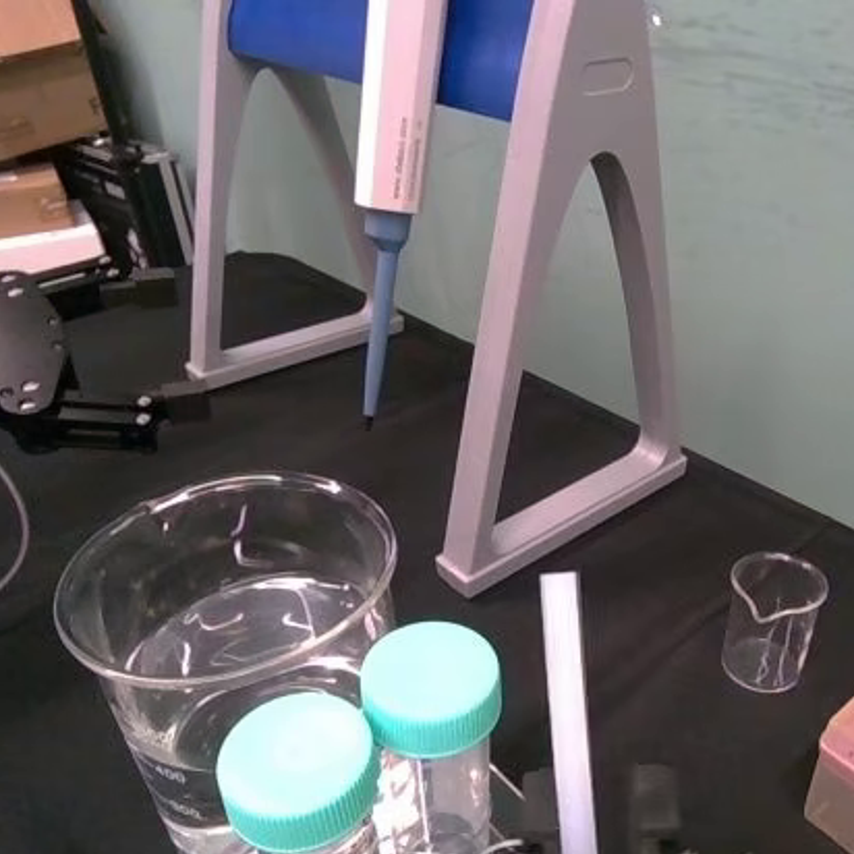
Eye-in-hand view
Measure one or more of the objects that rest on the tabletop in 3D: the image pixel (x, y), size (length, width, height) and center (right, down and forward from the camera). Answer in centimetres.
- small glass beaker: [778, 600], [3.8, 3.7, 4.9], [14.6, 8.5, 32.8] cm

